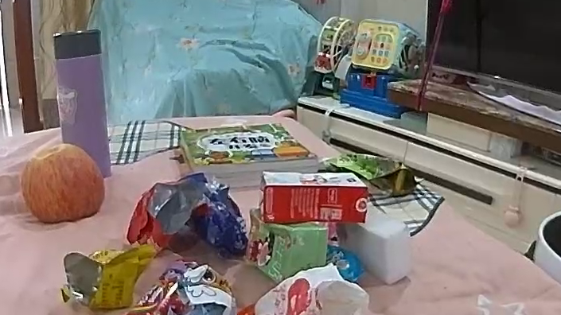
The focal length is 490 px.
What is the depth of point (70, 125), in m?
0.58
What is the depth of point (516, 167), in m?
1.25
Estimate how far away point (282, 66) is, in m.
1.91
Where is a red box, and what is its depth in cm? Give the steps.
Pixel: (290, 195)
Endpoints: (262, 198), (368, 198)
Size in pixels = 368 - 262 = 106 px
True size ~ 8.5 cm
Depth = focal length * true size / size in pixels = 490 * 8.5 / 106 = 39.3 cm
